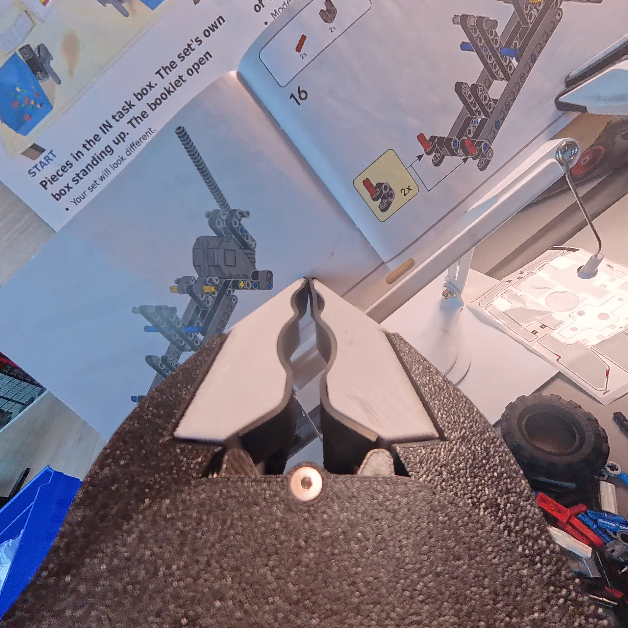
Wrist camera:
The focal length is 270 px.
Q: Estimate, in the real 3D scene, the distance from pixel column 108, row 70 to pixel column 568, row 428. Measure in millimetres. Just the number.
A: 337
Q: Find which of pixel column 561, row 449 and pixel column 351, row 4 lies farther from the camera.
A: pixel column 561, row 449
Q: Estimate depth: pixel column 568, row 428. Measure in millimetres. Just the number.
A: 189
Q: How far into the scene is pixel column 392, row 268, counting from the camera in millimetres? Just the number.
A: 149
Q: Work out how far pixel column 33, row 59 is from the camera's viewpoint. Measure in millimetres. Just the number.
A: 121
Q: distance pixel column 392, row 268 and pixel column 561, row 449
Measure in millimetres. Just the number.
A: 178
